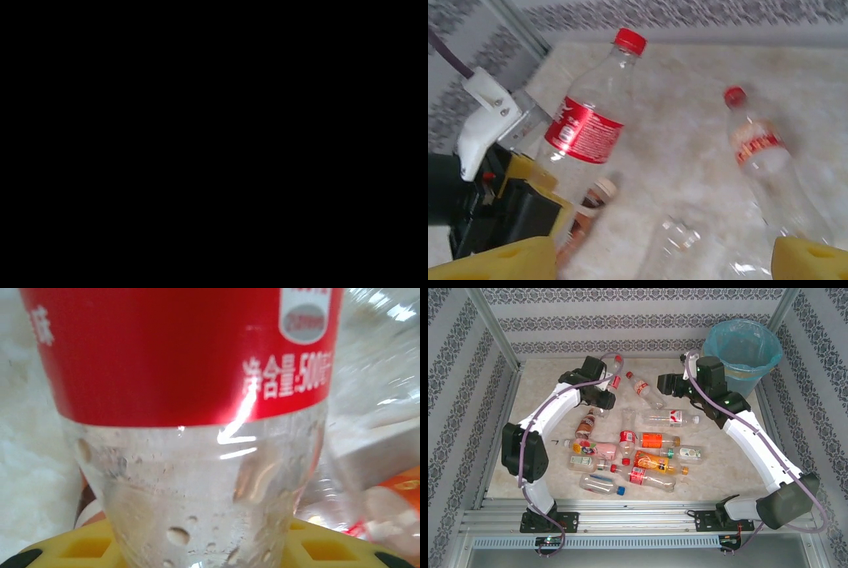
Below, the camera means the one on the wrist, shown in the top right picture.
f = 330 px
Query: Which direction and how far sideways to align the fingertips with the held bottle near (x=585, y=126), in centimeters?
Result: 6.7 cm to the left
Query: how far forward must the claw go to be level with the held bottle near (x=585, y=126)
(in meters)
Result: 0.194 m
